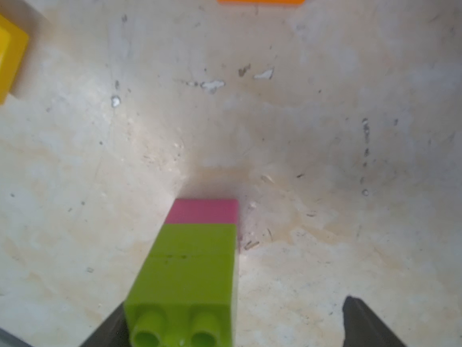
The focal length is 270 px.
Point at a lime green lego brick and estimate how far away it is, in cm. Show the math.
Position in the image: (183, 239)
Endpoints: (155, 240), (236, 238)
Size in the image = √((236 - 155)² + (240 - 238)²) = 81 px
True size ≈ 3.0 cm
Distance from the camera = focal length · true size / size in the image = 270 · 3.0 / 81 = 10.0 cm
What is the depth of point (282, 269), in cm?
14.5
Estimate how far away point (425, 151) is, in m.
0.121
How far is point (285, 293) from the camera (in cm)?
15.0
